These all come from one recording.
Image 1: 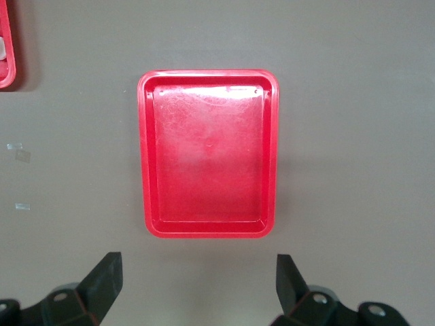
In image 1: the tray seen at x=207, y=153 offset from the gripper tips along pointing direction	38.3 cm
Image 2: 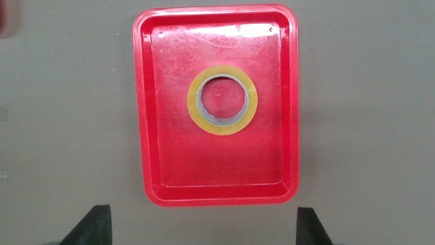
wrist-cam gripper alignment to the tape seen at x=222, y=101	0.5 cm to the right, 1.4 cm up
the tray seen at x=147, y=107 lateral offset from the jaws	12.0 cm to the left
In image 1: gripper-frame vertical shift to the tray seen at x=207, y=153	3.7 cm up
